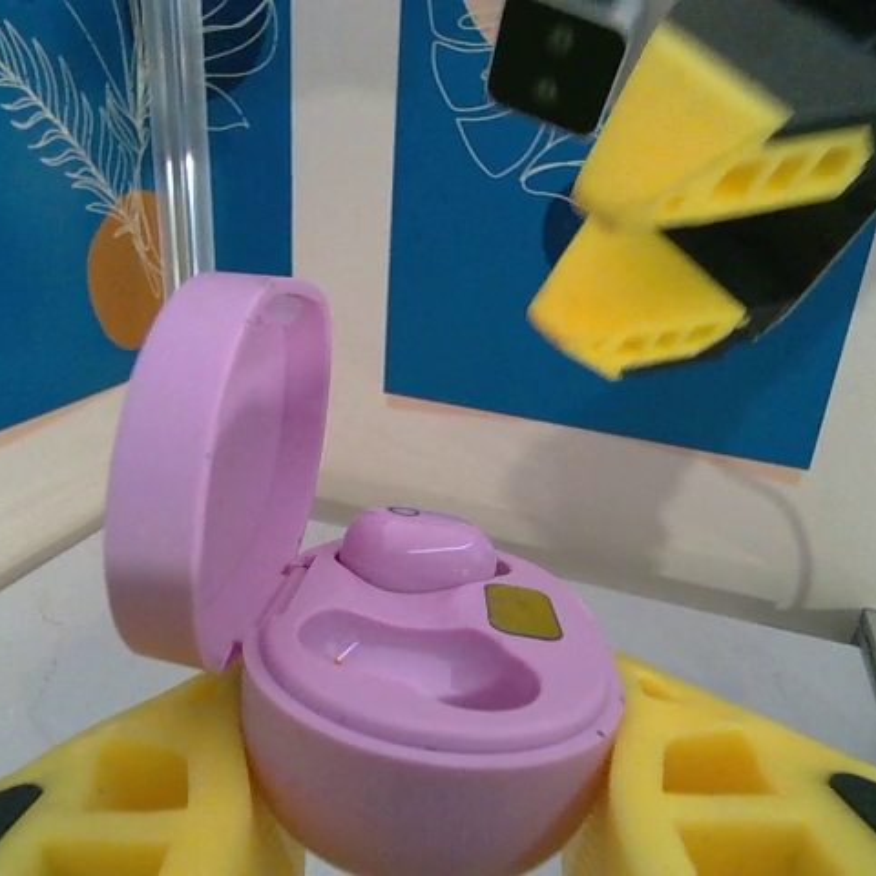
[INFO] the pink earbud longest visible dimension: 0.02 metres
[INFO] distant one of the pink earbud, the pink charging case: the pink earbud
[INFO] the pink earbud measured width: 0.01 metres
